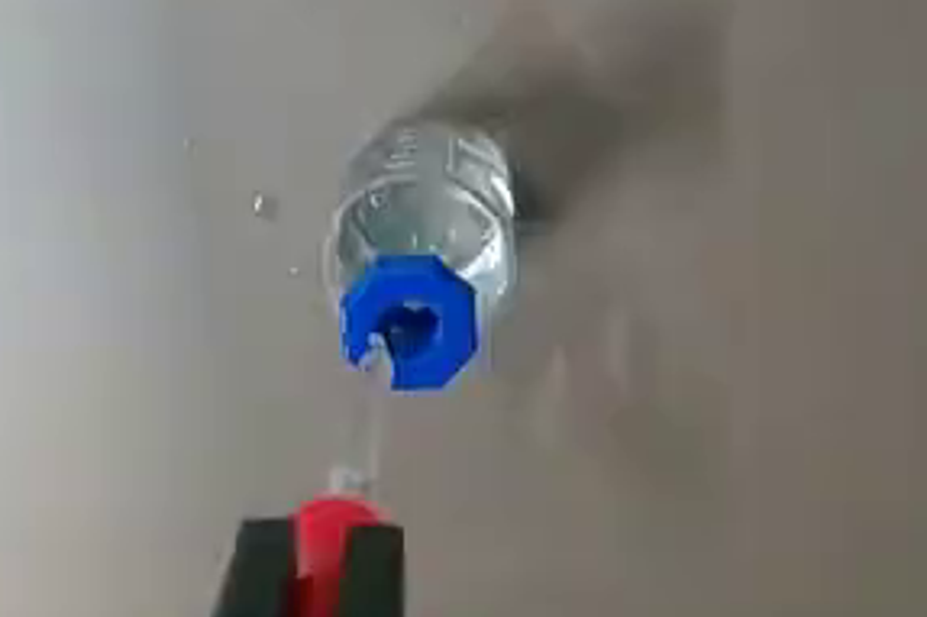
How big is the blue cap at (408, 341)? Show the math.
Real size ≈ 3.5 cm
Endpoints: (408, 256), (408, 389)
Size in the image = 389 - 256 = 133 px
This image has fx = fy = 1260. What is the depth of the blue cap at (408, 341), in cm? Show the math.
Distance from the camera = focal length · real size / size in the image = 1260 · 3.5 / 133 = 33.2 cm
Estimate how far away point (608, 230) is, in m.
0.419
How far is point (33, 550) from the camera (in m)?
0.470
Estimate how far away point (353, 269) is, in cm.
33.7
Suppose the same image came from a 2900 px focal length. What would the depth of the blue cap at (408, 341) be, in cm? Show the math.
Distance from the camera = focal length · real size / size in the image = 2900 · 3.5 / 133 = 76.3 cm
